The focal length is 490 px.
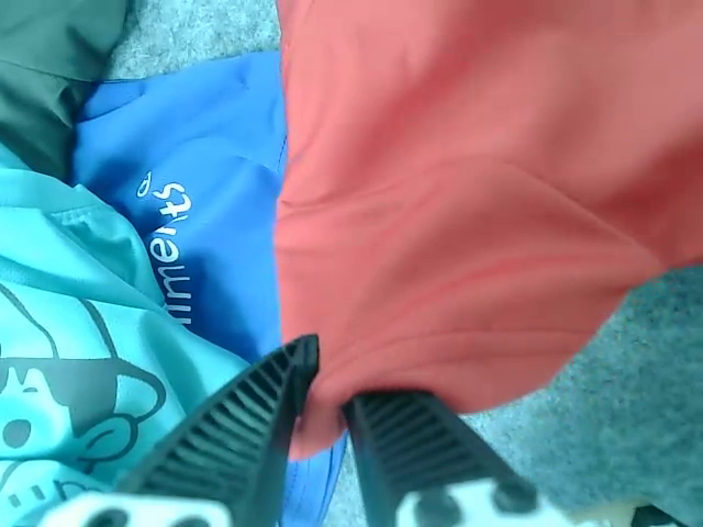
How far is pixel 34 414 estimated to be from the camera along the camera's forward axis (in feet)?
0.560

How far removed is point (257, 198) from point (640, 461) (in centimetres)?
18.5

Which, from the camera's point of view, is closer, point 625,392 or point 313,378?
point 313,378

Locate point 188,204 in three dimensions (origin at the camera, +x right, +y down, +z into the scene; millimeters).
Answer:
(-70, -26, 215)

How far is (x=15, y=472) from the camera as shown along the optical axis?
16.2cm

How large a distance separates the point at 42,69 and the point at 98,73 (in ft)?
0.082

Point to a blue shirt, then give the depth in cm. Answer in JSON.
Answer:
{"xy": [188, 210], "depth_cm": 21.5}

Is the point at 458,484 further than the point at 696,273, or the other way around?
the point at 696,273

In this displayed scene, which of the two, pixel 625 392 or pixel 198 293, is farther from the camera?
pixel 198 293

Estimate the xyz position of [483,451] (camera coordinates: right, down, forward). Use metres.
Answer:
(0.023, 0.033, 0.087)

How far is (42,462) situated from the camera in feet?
0.539

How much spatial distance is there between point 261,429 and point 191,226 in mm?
138

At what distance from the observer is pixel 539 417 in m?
0.202

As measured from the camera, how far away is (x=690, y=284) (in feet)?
0.611

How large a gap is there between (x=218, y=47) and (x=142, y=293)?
0.112 meters

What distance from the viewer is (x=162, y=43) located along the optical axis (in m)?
0.225

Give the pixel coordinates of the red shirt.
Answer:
(461, 198)

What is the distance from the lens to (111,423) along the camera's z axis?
0.582 feet

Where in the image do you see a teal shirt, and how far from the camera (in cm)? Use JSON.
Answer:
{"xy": [66, 331], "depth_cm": 17.4}

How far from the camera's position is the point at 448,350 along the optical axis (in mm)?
112
